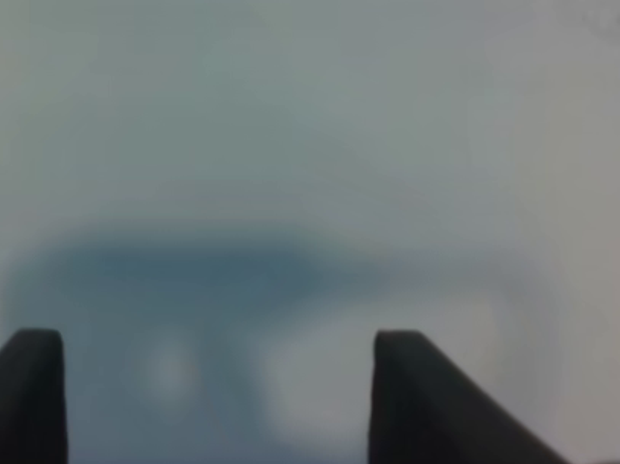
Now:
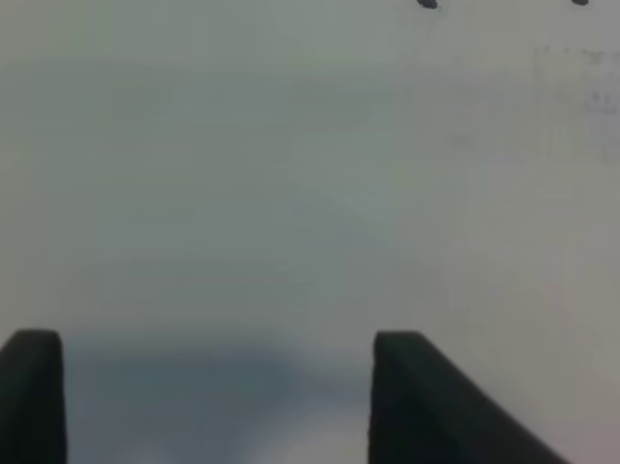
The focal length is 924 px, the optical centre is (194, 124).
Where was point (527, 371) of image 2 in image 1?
[534, 314]
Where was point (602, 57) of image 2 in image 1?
out of view
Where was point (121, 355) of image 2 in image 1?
[111, 295]
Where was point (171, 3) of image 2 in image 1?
out of view
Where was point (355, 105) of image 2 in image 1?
[362, 30]
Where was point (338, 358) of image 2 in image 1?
[337, 299]
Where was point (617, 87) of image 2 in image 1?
out of view
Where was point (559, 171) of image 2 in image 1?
[577, 101]
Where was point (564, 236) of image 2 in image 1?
[579, 171]
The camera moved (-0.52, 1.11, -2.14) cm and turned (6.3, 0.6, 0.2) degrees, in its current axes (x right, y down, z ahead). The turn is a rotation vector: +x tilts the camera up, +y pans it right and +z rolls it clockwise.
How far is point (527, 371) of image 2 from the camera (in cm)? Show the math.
Same point in image 1: (534, 314)
Lens distortion: small
Corrected for the turn = (534, 314) rotated by (-6.3, -0.6, -0.2) degrees = (534, 421)
Parallax in y = 421 - 371 = 50 px
Pixels from centre = 421 - 124 = 297 px
Depth = (focal length × move down - pixels from centre × move ahead) / parallax = (924 × 1.11 - 297 × (-2.14)) / 50 = (1025.64 - (-635.58)) / 50 = 1661.22 / 50 = 33.2 cm
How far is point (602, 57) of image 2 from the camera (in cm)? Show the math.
Same point in image 1: out of view, so can't triangulate
Depth ≈ 41.4 cm
